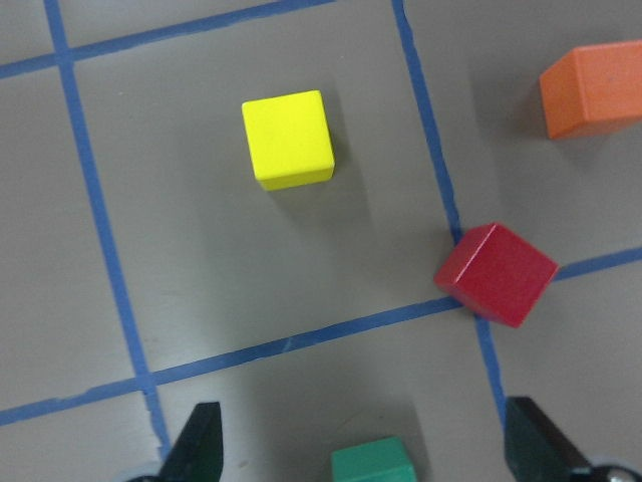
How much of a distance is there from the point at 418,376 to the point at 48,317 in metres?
0.264

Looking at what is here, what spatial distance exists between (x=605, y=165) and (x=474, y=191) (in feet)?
0.321

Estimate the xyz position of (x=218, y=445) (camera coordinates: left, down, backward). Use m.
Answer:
(0.032, 0.061, -0.141)

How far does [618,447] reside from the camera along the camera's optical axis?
1.088 feet

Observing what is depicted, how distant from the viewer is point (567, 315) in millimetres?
334

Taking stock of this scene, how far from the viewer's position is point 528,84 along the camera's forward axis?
13.28 inches

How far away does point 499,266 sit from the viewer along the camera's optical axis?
28.4 centimetres

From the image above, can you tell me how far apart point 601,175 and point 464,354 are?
0.537 feet

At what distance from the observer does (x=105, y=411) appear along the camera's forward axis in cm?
32.5

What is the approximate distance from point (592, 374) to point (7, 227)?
0.429m

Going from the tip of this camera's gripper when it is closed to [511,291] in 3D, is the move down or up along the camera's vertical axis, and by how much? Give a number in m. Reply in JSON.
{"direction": "up", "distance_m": 0.028}

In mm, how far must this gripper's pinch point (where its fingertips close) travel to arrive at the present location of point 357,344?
171

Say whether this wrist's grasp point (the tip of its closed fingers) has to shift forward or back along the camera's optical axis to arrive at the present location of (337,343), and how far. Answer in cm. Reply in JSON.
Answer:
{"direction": "forward", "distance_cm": 16.9}

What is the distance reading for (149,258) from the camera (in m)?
0.328

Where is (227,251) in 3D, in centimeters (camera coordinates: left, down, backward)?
(6.8, 0.6, -33.0)

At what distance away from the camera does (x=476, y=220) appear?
0.335 m

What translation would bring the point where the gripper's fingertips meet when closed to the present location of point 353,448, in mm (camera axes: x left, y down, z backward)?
(-8, 84, -160)

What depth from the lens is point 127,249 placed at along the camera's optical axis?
1.077ft

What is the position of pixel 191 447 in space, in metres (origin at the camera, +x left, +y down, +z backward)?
(0.034, 0.052, -0.118)

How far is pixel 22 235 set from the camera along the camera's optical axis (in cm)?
32.7

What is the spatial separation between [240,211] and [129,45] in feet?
0.468

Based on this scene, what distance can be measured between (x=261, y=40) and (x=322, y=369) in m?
0.238
